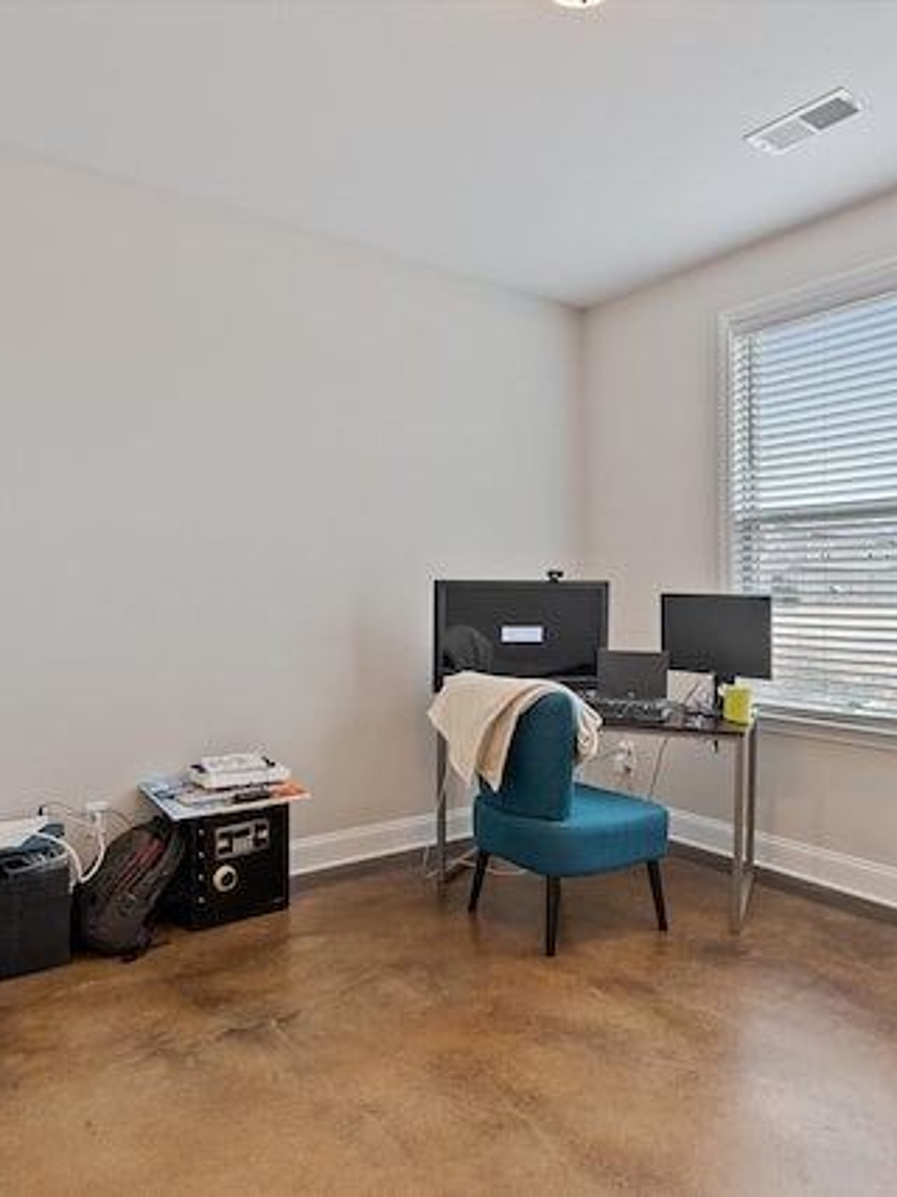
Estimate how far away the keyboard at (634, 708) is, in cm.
344.1
